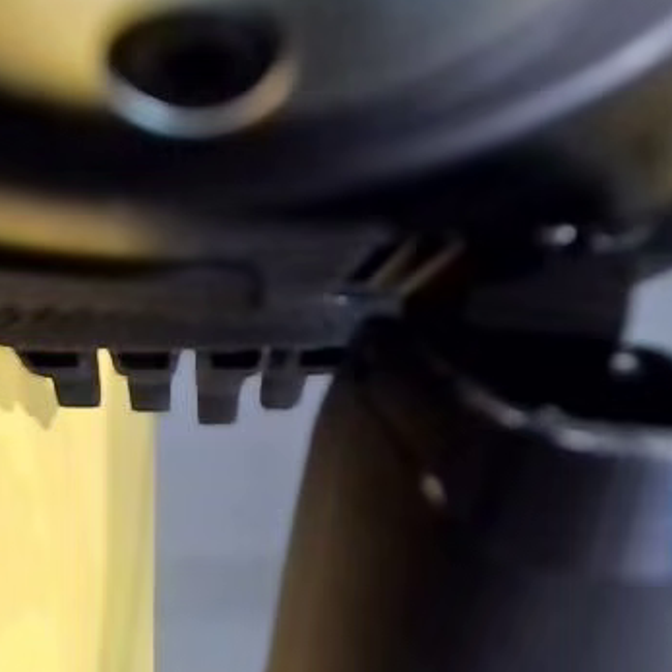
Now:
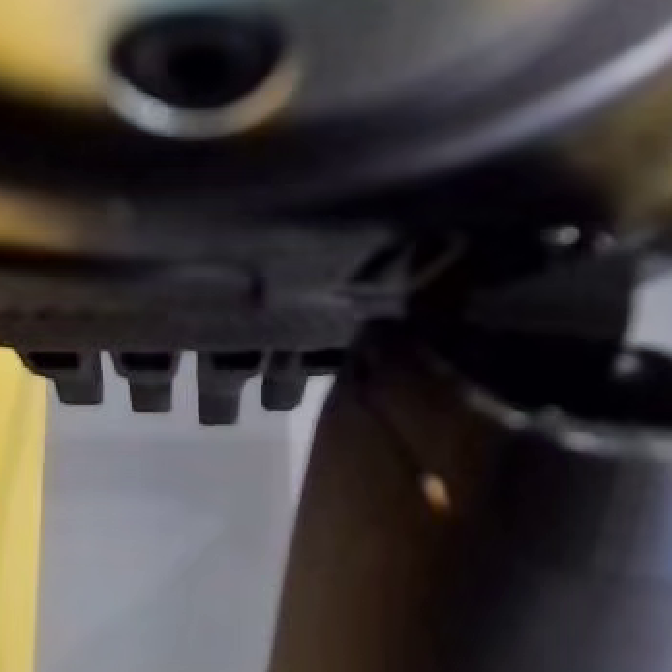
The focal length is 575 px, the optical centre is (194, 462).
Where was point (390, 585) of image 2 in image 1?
on the gripper
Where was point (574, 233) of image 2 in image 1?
on the gripper
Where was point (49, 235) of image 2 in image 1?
on the gripper
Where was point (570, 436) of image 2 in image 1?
on the gripper
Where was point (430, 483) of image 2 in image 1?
on the gripper
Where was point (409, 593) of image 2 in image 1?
on the gripper
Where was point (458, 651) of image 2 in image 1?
on the gripper
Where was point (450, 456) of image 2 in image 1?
on the gripper
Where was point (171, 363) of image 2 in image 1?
on the gripper
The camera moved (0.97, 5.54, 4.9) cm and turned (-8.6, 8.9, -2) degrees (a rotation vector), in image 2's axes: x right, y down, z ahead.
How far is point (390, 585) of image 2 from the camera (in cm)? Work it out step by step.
Match in image 1: it moves with the camera, so can't triangulate
Depth ≈ 5.1 cm
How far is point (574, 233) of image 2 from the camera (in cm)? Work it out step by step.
Match in image 1: it moves with the camera, so can't triangulate
Depth ≈ 4.9 cm
